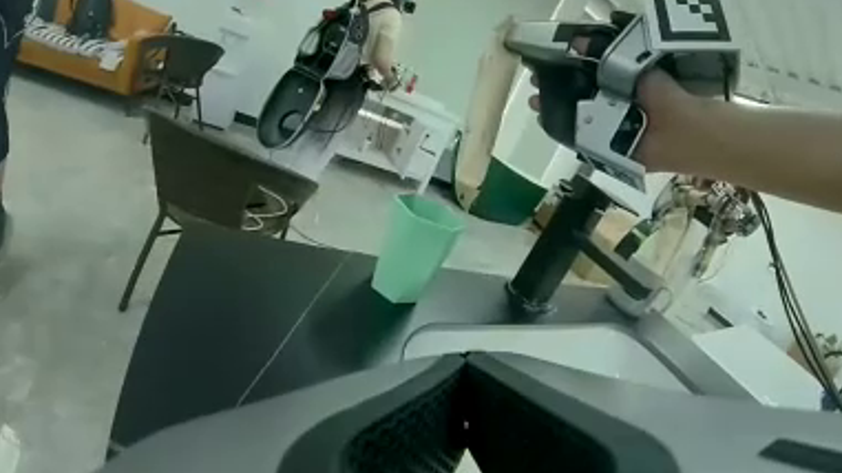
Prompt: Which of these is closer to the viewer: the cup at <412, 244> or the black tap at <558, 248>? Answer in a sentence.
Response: Of the cup at <412, 244> and the black tap at <558, 248>, the lower depth value goes to the cup.

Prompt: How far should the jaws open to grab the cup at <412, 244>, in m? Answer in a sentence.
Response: Edge to edge, the cup at <412, 244> spans 0.059 m.

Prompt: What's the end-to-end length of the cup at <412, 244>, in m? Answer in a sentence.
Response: Measured along its longest side, the cup at <412, 244> is about 0.108 m.

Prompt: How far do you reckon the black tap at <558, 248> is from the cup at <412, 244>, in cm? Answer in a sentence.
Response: The straight-line distance between the black tap at <558, 248> and the cup at <412, 244> is 20.0 cm.

